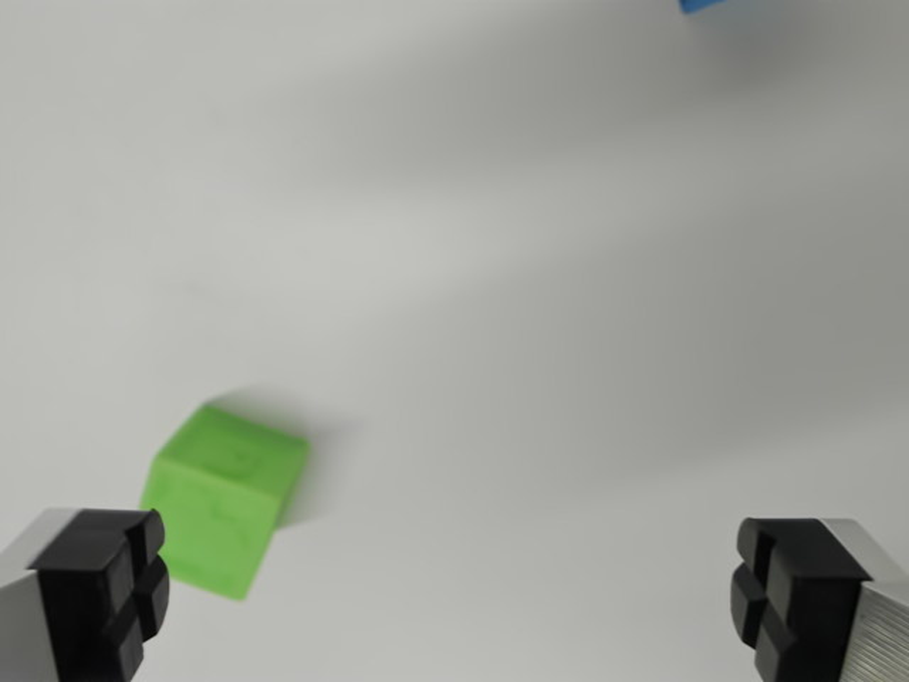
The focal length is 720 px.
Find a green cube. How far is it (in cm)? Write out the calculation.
Pixel: (222, 479)
Edges: (179, 579), (246, 421)
Apparent size = sqrt((246 - 179)**2 + (579 - 421)**2) = 172 px
Physical size ~ 7.5 cm
Depth = focal length * physical size / apparent size = 720 * 7.5 / 172 = 31.4 cm
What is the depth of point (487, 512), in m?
0.362
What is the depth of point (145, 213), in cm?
32.0
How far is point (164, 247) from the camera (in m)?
0.324
